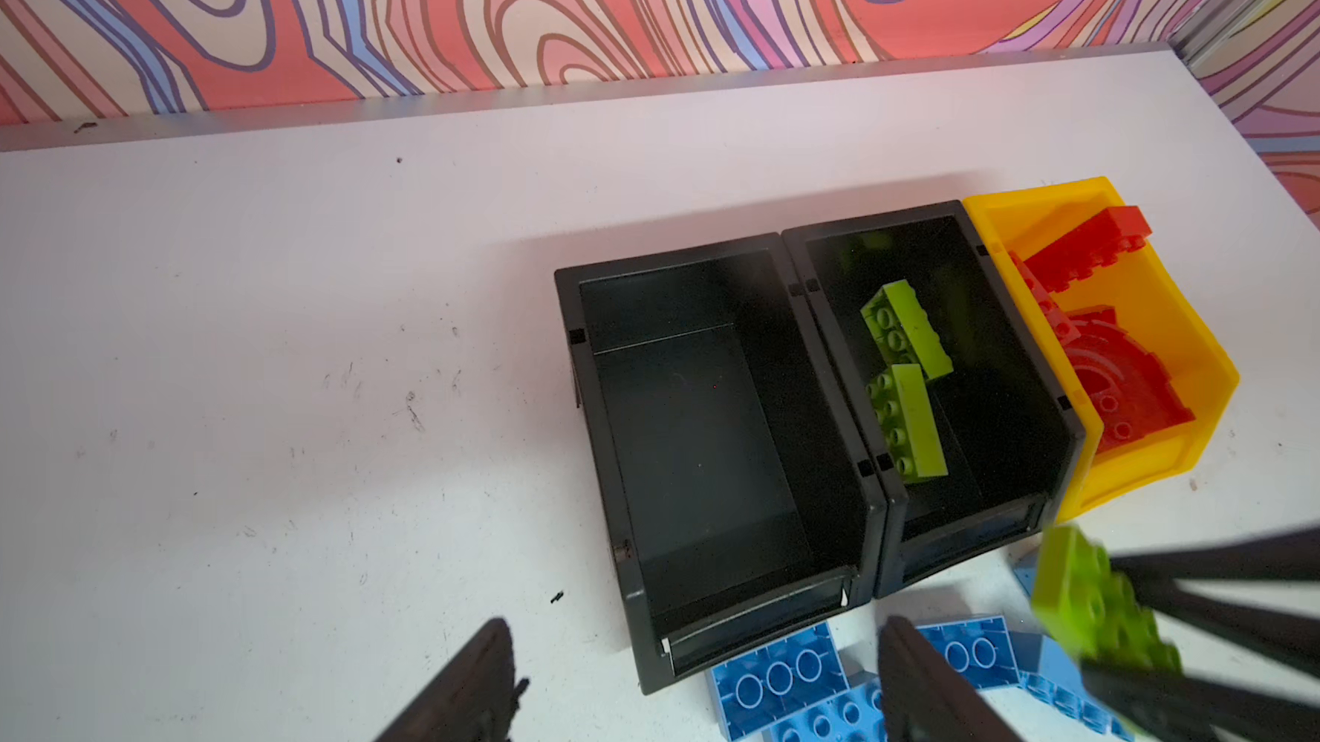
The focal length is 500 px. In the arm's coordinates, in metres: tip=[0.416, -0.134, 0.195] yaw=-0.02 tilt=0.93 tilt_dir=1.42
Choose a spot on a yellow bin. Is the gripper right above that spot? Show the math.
Yellow bin: pixel (1187, 334)
Going straight down, the gripper lands at: (640, 638)
Gap right in the picture ≈ 0.322 m
Gap up in the picture ≈ 0.150 m
Picture right, in the arm's axes = (cos(yaw), sin(yaw)) = (cos(-0.02), sin(-0.02)) = (1.000, -0.020)
Picture up, in the arm's axes = (-sin(yaw), cos(yaw)) = (0.020, 1.000)
Move = gap right × picture right + gap up × picture up = 0.322 × (1.000, -0.020) + 0.150 × (0.020, 1.000) = (0.325, 0.144) m
Target = tip + move = (0.416, -0.134) + (0.325, 0.144) = (0.741, 0.010) m
Distance to move = √(0.325² + 0.144²) = 0.355 m
Lined up (within 0.02 m)? 0.355 ≥ 0.02, so no
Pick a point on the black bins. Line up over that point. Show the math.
Black bins: pixel (697, 431)
Going straight down, the gripper lands at: (640, 638)
Gap right in the picture ≈ 0.034 m
Gap up in the picture ≈ 0.102 m
Picture right, in the arm's axes = (cos(yaw), sin(yaw)) = (cos(-0.02), sin(-0.02)) = (1.000, -0.020)
Picture up, in the arm's axes = (-sin(yaw), cos(yaw)) = (0.020, 1.000)
Move = gap right × picture right + gap up × picture up = 0.034 × (1.000, -0.020) + 0.102 × (0.020, 1.000) = (0.036, 0.101) m
Target = tip + move = (0.416, -0.134) + (0.036, 0.101) = (0.452, -0.033) m
Distance to move = √(0.036² + 0.101²) = 0.107 m
Lined up before moving (within 0.02 m)? 0.107 ≥ 0.02, so no
